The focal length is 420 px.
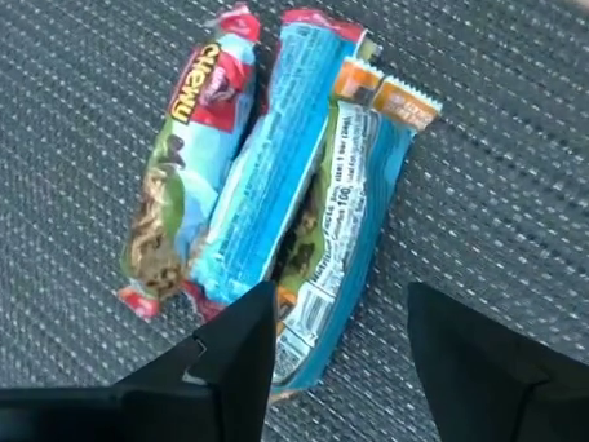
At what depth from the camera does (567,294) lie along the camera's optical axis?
14.9cm

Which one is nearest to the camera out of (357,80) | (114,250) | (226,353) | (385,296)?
(226,353)

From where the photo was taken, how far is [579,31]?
0.151 meters

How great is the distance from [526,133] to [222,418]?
0.148 m

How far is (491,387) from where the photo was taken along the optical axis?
66 mm

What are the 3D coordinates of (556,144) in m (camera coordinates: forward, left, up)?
(0.152, -0.097, 0.028)

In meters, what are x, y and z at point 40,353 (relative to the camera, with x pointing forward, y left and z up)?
(0.196, 0.119, -0.062)

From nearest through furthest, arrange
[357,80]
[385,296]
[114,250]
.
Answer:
[357,80], [385,296], [114,250]

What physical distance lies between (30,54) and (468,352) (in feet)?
0.754

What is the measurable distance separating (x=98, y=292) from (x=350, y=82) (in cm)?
14.3

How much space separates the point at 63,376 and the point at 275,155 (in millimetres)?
144

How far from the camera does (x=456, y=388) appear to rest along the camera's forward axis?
0.078 metres

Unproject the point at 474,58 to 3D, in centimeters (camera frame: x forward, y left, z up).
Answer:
(15.9, -6.9, 6.2)

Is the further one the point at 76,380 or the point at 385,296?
the point at 76,380

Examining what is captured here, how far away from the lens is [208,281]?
0.159 m

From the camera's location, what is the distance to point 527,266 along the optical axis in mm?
152

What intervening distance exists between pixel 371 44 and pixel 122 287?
0.148m

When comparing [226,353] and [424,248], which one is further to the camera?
[424,248]

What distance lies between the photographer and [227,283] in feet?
0.517

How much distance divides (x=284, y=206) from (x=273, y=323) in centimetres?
6.3

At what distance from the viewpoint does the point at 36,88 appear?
20.2 centimetres

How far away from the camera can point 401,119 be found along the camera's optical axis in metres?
0.153

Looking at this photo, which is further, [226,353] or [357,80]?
[357,80]
